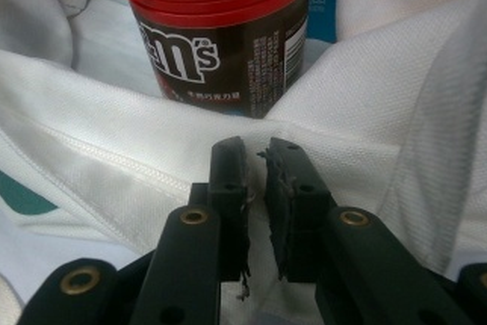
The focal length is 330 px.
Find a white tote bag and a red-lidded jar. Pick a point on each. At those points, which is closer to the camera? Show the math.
White tote bag: pixel (38, 121), depth ≈ 12.3 cm
Red-lidded jar: pixel (221, 18), depth ≈ 9.4 cm
Depths: 9.4 < 12.3
Closer to the camera: red-lidded jar
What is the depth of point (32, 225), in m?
0.132
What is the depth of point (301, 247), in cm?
7.6
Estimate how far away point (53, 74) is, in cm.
12.1
